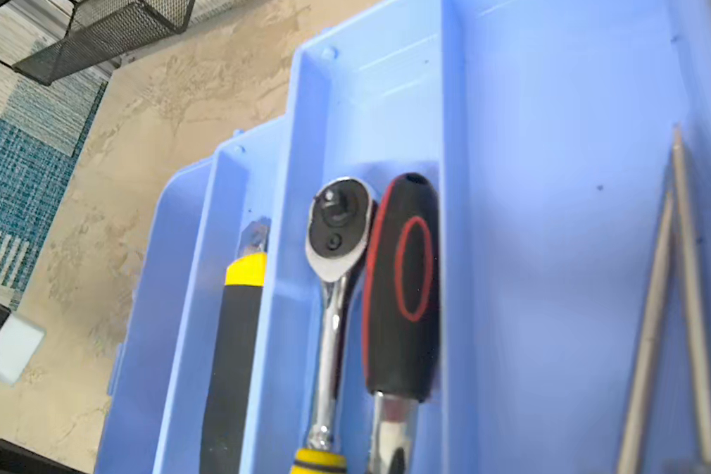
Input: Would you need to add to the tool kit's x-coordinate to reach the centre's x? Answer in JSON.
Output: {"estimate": "no"}
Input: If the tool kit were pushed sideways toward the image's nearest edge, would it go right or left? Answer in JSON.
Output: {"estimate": "right"}
